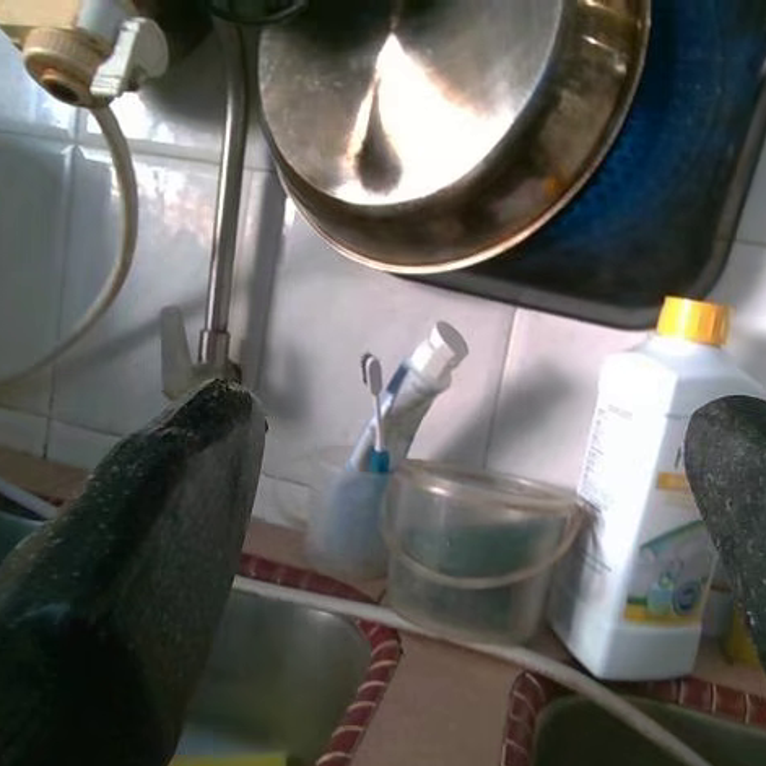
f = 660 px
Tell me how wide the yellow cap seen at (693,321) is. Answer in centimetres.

Somewhere near 2 centimetres.

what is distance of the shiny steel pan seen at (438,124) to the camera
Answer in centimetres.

Close to 38 centimetres.

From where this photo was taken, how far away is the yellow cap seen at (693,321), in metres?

0.37 metres or so.

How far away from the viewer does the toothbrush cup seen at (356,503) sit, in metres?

0.44 metres, roughly.

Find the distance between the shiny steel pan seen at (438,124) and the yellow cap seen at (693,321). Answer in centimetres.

~19 centimetres

